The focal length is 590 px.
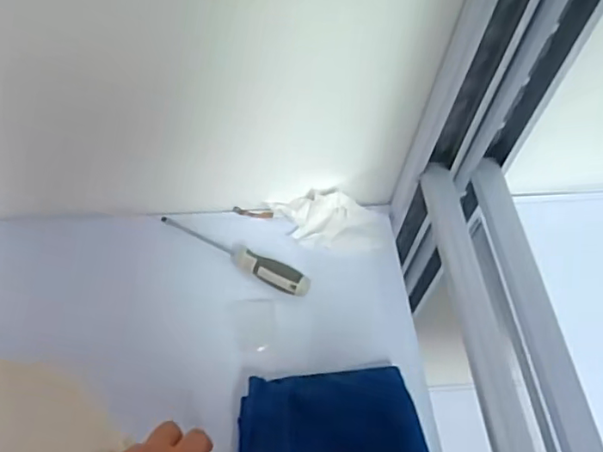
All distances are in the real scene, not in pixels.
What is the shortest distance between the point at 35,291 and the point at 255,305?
0.819 ft

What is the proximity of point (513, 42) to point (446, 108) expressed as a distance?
0.273 ft

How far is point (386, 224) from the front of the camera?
0.71 meters

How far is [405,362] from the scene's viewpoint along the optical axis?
1.999ft

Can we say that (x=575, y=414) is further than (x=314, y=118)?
No

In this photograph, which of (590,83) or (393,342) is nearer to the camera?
(393,342)

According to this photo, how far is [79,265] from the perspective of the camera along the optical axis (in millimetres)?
656

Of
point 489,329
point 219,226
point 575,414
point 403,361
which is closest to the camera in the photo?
point 575,414

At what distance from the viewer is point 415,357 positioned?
0.62 metres

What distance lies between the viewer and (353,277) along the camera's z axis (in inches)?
25.66

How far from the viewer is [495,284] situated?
1.874 ft

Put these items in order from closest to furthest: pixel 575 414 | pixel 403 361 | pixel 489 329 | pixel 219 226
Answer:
pixel 575 414, pixel 489 329, pixel 403 361, pixel 219 226

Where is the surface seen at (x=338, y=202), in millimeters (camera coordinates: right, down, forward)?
(42, -27, 670)

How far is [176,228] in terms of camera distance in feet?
2.20

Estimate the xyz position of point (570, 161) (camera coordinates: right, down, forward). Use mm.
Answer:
(319, -77, 712)

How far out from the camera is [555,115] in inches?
28.23

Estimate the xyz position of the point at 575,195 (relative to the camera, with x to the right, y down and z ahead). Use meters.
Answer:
(0.328, -0.037, 0.721)

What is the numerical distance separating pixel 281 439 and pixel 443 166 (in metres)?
0.33

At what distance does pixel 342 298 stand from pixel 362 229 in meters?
0.10

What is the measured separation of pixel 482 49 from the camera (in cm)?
53.9

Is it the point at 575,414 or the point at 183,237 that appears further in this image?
the point at 183,237

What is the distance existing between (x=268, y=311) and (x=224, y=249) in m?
0.09

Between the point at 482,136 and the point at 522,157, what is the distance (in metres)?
0.19
